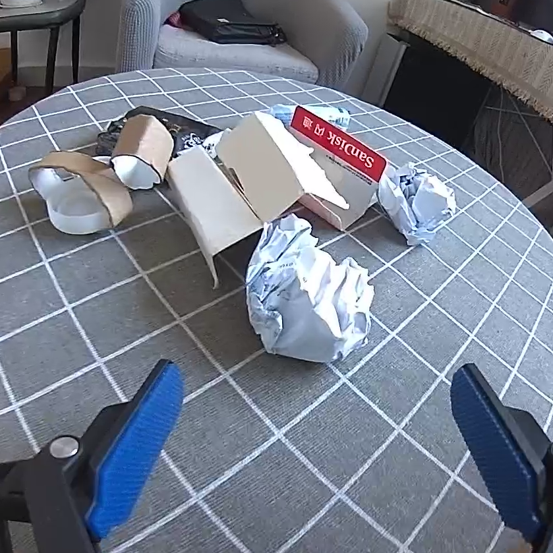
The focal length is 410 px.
> Starting from the crumpled white paper ball, which way in the image do you go to reach the opened SanDisk cardboard box @ (279, 171): up or down?
Up
> Look at the crumpled white paper ball. Is the dark wrapper farther from the camera than that, or closer?
Farther
> To reach the dark wrapper, which way would the crumpled white paper ball need to slide across the image, right or left?
Left
> To reach where the dark wrapper sits, must the grey checked cloth @ (292, 455) move closer to the camera or farther from the camera?
Farther
